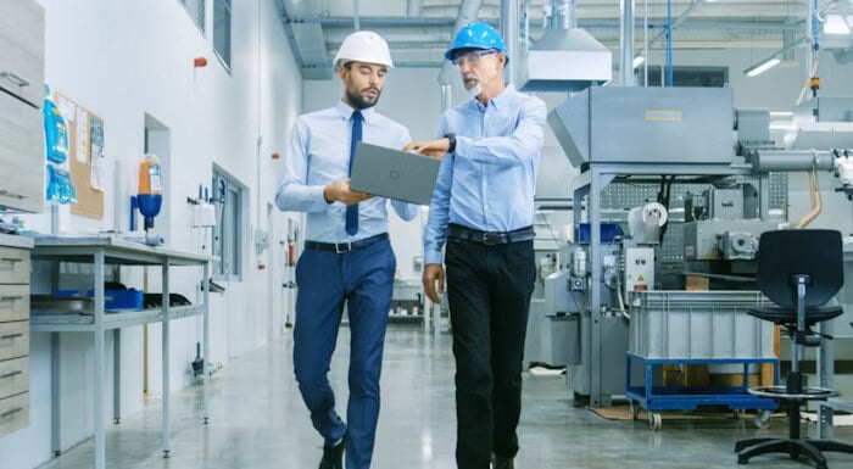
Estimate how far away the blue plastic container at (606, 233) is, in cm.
538.7
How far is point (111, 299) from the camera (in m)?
3.398
